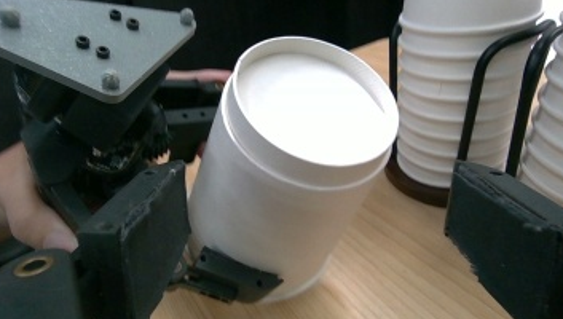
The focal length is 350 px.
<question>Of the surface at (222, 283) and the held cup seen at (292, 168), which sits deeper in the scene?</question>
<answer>The surface at (222, 283).</answer>
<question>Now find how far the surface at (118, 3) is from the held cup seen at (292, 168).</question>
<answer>1138 mm.</answer>
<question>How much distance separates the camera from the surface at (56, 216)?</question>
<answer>149 mm.</answer>
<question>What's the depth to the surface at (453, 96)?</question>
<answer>225 mm.</answer>
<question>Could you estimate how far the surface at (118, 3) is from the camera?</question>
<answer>1032 mm.</answer>
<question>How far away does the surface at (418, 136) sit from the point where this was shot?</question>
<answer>259 mm.</answer>
